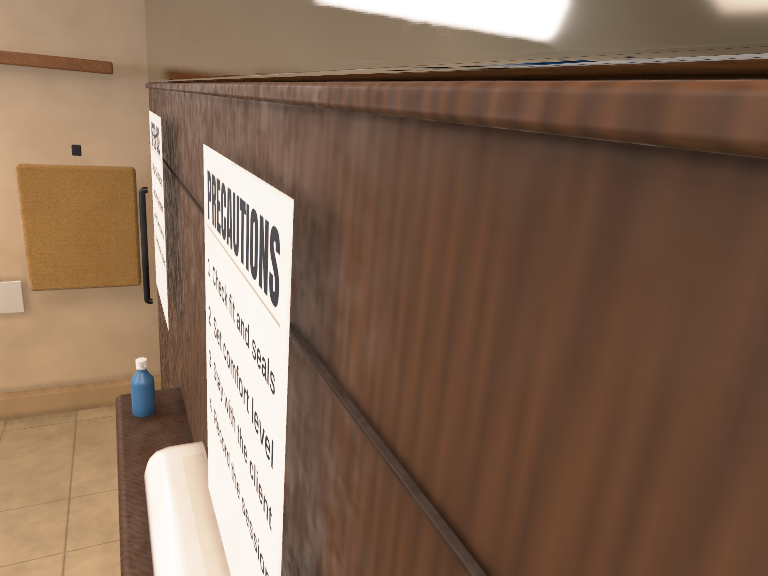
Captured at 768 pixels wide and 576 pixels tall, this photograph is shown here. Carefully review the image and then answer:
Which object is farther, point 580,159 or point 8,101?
point 8,101

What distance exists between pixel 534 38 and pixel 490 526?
23.7 cm

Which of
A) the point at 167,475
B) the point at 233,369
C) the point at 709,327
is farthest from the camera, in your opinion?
the point at 167,475

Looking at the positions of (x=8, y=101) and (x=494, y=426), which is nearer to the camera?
(x=494, y=426)

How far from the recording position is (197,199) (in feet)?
4.072

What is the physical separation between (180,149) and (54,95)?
6.105ft

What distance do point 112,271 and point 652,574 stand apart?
3.008 meters

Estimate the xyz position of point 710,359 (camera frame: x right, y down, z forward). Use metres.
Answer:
(0.104, 0.023, 0.179)

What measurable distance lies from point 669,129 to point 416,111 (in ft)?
0.535

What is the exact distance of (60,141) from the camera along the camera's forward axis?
114.41 inches

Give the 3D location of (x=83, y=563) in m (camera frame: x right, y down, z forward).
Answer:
(-1.206, 1.105, 2.250)

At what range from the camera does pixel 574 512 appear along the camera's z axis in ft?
0.780

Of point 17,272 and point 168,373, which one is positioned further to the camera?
point 17,272

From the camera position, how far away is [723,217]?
0.172m

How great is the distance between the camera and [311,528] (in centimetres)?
59.2

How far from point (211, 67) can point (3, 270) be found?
2.678 metres

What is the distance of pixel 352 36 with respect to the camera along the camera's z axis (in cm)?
40.7

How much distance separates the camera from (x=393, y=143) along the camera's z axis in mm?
369

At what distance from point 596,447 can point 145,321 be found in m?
3.502

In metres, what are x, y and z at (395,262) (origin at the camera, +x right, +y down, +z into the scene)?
(0.008, -0.017, 0.377)

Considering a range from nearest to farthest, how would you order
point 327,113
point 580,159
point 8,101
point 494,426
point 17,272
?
point 580,159
point 494,426
point 327,113
point 8,101
point 17,272

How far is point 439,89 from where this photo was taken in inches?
11.29

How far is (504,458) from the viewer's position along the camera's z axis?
0.918 feet
